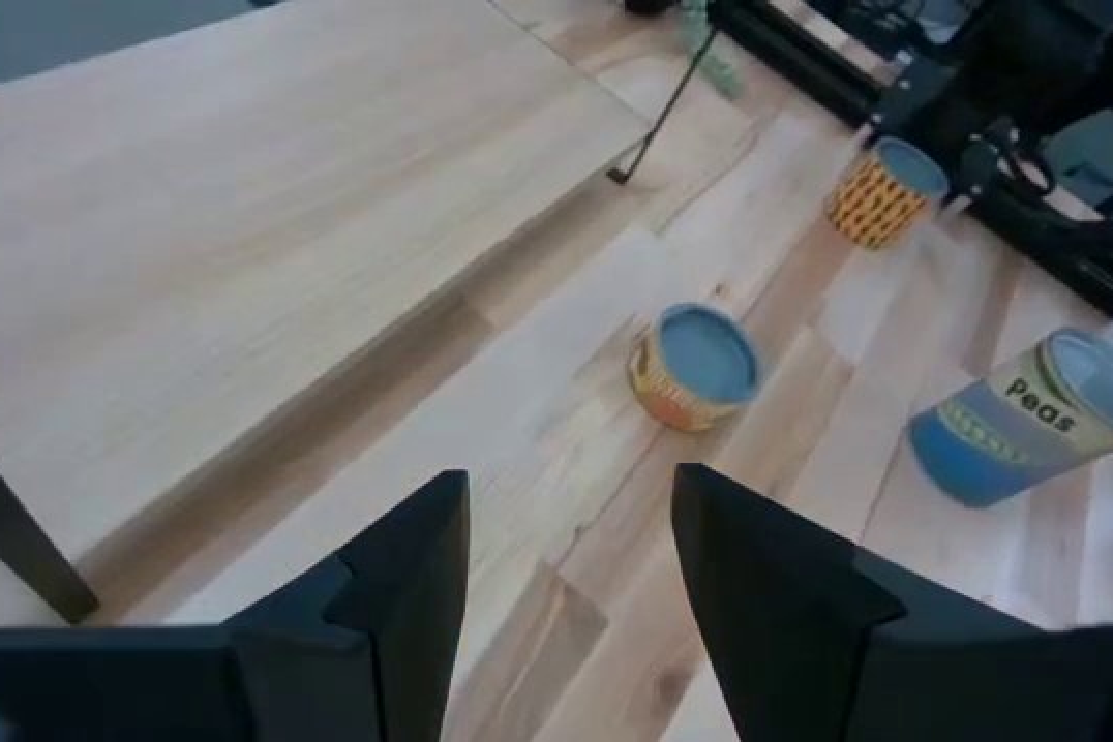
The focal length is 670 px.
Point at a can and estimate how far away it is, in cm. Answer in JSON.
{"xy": [696, 358], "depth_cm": 36.3}
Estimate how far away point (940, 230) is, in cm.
58.8
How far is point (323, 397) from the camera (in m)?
0.312
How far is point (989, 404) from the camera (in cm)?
37.8
